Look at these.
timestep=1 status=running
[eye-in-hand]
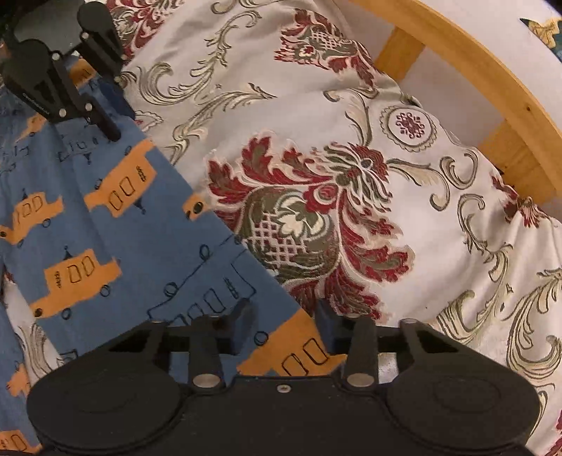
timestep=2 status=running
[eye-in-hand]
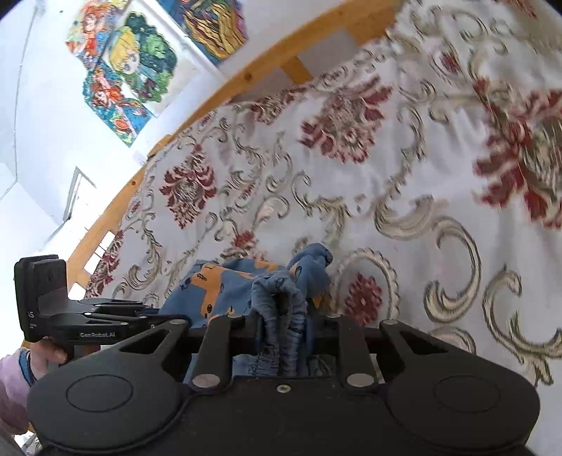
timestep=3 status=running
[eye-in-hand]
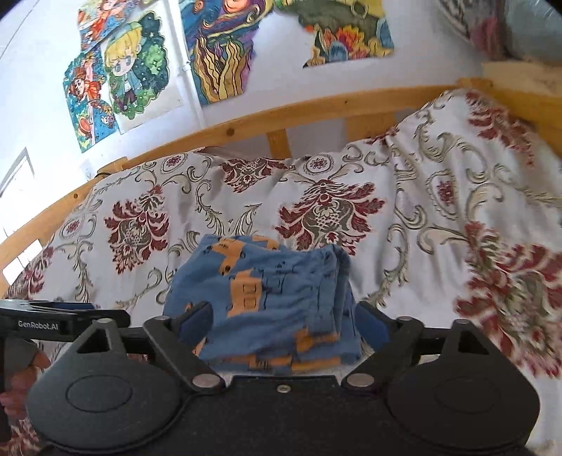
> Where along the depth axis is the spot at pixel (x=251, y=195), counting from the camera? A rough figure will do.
Approx. 503 mm
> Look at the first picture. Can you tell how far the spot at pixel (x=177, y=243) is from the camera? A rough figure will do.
Approx. 178 mm
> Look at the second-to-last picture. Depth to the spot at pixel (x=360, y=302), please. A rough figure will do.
Approx. 197 mm
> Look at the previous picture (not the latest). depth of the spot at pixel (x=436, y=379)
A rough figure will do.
Approx. 51 mm
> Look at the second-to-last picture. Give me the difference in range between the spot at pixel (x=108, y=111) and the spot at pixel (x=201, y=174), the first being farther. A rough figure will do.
Approx. 255 mm
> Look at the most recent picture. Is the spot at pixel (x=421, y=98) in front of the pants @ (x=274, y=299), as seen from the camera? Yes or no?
No
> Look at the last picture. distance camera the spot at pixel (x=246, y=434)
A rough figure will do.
Approx. 40 mm
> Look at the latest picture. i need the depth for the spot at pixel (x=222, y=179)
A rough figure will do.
Approx. 556 mm
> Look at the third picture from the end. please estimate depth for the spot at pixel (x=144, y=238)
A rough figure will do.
Approx. 177 mm
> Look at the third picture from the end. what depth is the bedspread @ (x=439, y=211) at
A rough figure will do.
Approx. 209 mm
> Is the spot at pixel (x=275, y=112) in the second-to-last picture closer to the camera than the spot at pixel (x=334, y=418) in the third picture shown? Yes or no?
No
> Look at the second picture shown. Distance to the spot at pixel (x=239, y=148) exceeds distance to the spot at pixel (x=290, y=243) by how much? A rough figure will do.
Approx. 248 mm
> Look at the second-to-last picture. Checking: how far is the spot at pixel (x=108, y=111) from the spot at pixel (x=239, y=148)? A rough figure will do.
Approx. 739 mm
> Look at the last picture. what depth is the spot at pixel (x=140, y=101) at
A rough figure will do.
Approx. 634 mm
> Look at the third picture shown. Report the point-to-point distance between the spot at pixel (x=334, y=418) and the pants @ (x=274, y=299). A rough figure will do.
Approx. 227 mm
